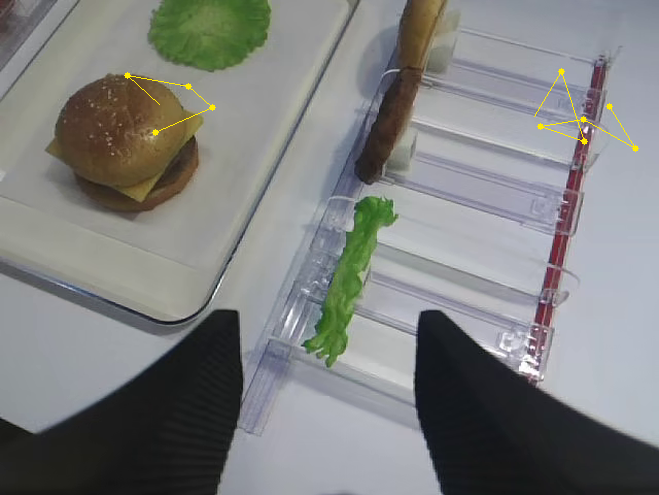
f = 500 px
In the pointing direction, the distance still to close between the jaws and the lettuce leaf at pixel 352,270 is 0.148 meters.
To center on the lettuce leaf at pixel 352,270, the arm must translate right.
